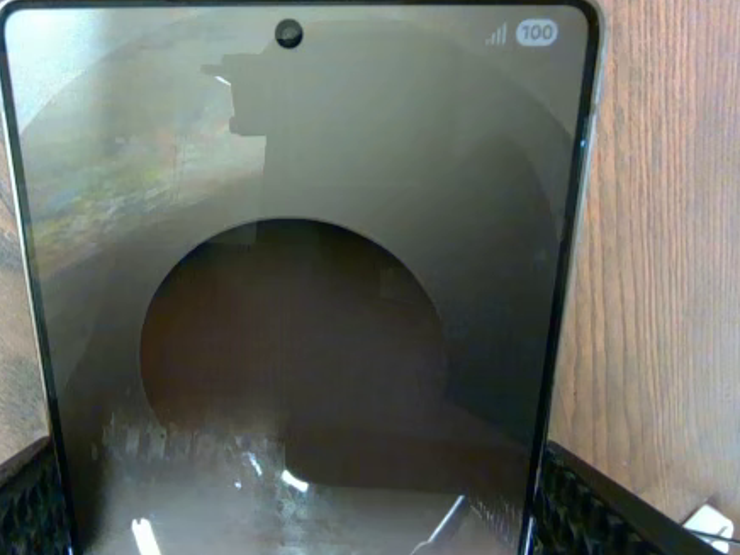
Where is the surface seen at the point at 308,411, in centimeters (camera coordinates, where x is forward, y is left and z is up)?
(8.9, 1.0, -2.2)

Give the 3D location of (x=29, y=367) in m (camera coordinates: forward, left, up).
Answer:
(0.181, 0.119, -0.032)

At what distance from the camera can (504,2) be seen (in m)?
0.073

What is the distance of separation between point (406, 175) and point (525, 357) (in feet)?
0.113

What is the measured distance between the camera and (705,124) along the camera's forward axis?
339mm

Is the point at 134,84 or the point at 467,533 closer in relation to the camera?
the point at 134,84

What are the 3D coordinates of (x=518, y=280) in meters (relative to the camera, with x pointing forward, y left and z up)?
(0.086, -0.022, -0.001)

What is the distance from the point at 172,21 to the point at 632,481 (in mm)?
536

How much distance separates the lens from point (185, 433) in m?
0.089

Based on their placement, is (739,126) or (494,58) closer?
(494,58)

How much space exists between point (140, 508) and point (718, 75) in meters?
0.363

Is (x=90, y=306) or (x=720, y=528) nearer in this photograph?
(x=90, y=306)

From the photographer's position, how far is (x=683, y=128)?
329mm

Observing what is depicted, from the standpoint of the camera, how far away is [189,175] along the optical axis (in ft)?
0.252

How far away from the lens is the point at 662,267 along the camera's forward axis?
14.90 inches

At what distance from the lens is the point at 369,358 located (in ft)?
0.288

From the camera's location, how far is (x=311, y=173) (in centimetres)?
7.8

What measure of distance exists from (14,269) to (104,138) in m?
0.124

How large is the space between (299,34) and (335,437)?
6.2 cm

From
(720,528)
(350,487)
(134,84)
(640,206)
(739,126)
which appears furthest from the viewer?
(720,528)

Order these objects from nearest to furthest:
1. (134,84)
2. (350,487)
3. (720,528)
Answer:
1. (134,84)
2. (350,487)
3. (720,528)

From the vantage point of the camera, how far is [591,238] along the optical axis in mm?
324

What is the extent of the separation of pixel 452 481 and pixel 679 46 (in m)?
0.292
